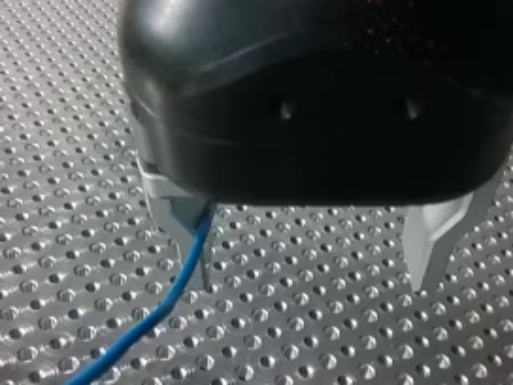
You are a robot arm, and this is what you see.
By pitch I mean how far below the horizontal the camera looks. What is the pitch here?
35 degrees.

